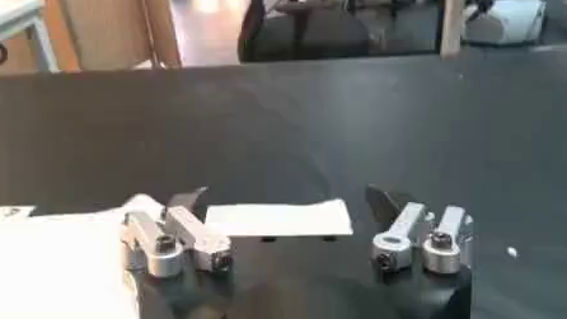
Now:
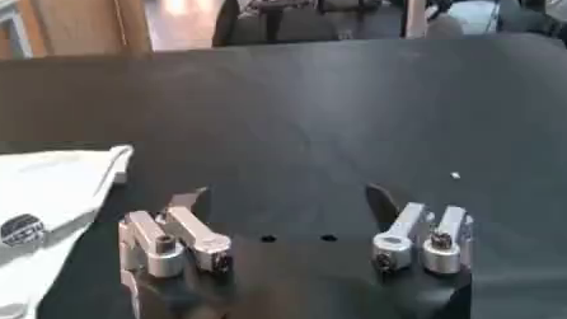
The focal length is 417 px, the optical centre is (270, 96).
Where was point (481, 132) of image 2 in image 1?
[539, 185]
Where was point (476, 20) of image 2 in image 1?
[518, 18]
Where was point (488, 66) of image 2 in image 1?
[544, 92]
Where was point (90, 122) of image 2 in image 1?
[86, 156]
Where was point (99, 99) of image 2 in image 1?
[100, 127]
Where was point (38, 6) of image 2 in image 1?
[67, 8]
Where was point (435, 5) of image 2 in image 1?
[475, 5]
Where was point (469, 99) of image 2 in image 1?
[523, 137]
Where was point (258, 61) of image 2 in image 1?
[276, 82]
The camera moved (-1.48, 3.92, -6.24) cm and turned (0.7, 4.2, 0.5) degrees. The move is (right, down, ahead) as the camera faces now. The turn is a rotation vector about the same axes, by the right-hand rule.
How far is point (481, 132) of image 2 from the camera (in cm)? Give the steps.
In image 1: (539, 185)
Lens distortion: small
Without the rotation = (539, 185) rotated by (-0.7, -4.2, -0.5) degrees = (499, 184)
Parallax in y = 184 - 132 = 52 px
Pixels from centre = 184 - 96 = 88 px
Depth = (focal length · move down - pixels from centre · move ahead) / parallax = (417 · 3.92 - 88 · (-6.24)) / 52 = (1634.64 - (-549.12)) / 52 = 2183.76 / 52 = 42.0 cm
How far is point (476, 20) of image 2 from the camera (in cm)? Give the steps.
In image 1: (518, 18)
Lens distortion: small
Without the rotation = (518, 18) rotated by (-0.7, -4.2, -0.5) degrees = (477, 24)
Parallax in y = 24 - 20 = 4 px, too small to triangulate
Depth ≈ 262.2 cm
